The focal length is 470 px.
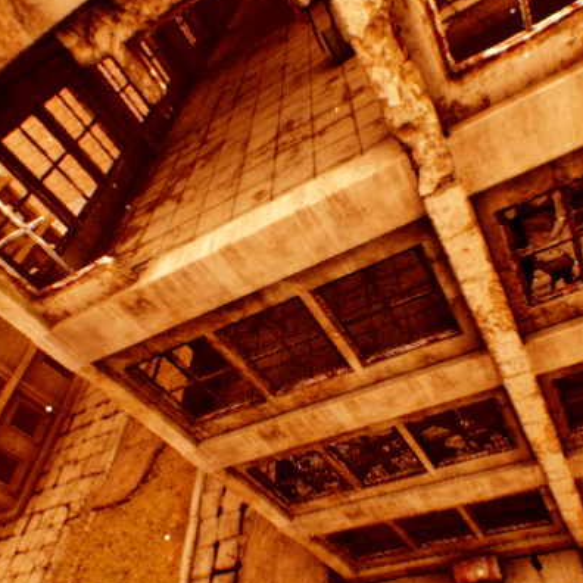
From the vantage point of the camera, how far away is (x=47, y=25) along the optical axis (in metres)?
3.65

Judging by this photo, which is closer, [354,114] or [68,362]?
[354,114]

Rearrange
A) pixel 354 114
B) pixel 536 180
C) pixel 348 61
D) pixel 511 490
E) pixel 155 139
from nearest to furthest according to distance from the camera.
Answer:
pixel 536 180 < pixel 354 114 < pixel 348 61 < pixel 511 490 < pixel 155 139

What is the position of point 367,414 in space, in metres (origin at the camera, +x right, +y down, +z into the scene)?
(1.09, 1.78, 6.81)

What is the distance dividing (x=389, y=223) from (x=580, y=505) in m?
7.05

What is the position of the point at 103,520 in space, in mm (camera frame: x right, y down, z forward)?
(-6883, 8390, 17143)

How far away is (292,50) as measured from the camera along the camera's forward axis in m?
9.95

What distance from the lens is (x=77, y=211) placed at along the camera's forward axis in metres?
50.3

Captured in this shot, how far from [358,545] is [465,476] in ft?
15.1

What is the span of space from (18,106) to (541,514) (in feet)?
39.8

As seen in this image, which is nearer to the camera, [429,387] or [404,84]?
[404,84]

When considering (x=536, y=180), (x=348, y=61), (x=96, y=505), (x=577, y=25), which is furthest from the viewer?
(x=96, y=505)

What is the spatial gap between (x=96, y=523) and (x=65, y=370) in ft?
40.4

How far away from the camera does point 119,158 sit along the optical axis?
28.9 ft

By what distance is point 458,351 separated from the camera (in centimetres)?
610

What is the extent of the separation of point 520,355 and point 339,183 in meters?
3.25

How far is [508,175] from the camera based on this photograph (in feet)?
14.4

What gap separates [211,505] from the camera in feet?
48.5

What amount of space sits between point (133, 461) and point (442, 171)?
17650 mm

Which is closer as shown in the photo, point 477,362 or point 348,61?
point 477,362

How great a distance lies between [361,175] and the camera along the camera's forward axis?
4459 millimetres

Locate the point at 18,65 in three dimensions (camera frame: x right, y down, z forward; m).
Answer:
(-4.05, -3.35, 7.00)

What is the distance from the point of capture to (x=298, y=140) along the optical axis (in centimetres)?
615
